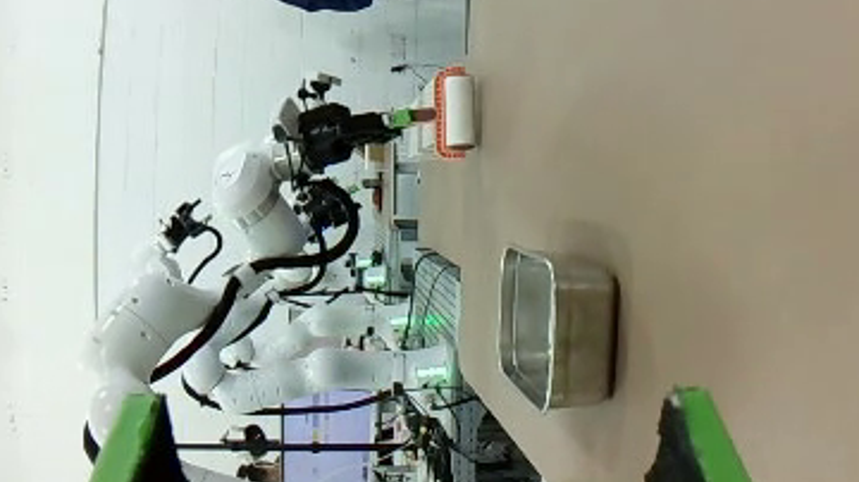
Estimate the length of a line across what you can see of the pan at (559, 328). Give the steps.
True size ≈ 12.3 cm
Edge pixels: (559, 254), (559, 409)
Size in the image = 409 - 254 = 155 px
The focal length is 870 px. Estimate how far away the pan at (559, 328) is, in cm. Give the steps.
Distance from the camera = focal length × true size / size in the image = 870 × 12.3 / 155 = 69.0 cm
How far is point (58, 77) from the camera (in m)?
4.308
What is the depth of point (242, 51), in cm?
462.8
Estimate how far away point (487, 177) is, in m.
1.150
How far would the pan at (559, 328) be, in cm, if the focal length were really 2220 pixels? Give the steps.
Distance from the camera = focal length × true size / size in the image = 2220 × 12.3 / 155 = 176.2 cm
